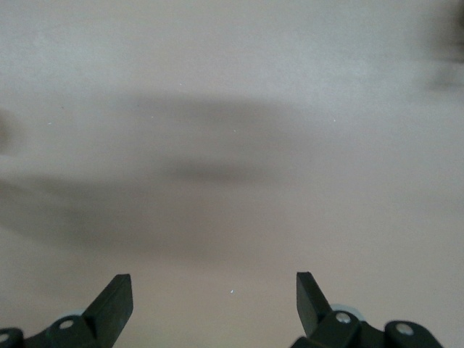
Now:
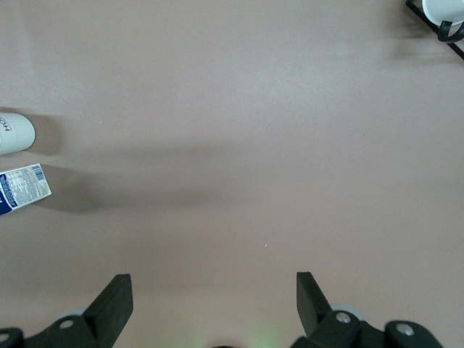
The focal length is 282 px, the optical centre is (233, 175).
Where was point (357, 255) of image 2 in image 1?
hidden
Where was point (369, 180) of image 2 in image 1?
[371, 240]
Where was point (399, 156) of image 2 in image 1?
[417, 216]
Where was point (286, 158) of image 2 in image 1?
[267, 197]
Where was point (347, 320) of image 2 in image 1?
on the gripper
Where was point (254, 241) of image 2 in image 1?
[220, 285]
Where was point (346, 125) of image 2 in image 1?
[350, 167]
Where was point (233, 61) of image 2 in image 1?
[213, 68]
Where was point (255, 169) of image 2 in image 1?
[228, 205]
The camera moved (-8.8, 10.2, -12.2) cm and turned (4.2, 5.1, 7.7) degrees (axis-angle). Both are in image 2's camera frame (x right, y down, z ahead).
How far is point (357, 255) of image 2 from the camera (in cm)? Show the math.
Same point in image 1: hidden, so can't triangulate
Depth by eye: about 63.6 cm
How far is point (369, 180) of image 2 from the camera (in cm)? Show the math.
Same point in image 1: (371, 240)
Lens distortion: small
Without the rotation = (371, 240) rotated by (-4.2, -5.1, -7.7) degrees = (352, 242)
Shift in y = 242 - 180 = 62 px
Pixels from centre = 242 - 175 = 67 px
Depth = (focal length * move down - pixels from centre * move ahead) / shift = (282 * 10.2 - 67 * (-12.2)) / 62 = (2876.4 - (-817.4)) / 62 = 3693.8 / 62 = 59.6 cm
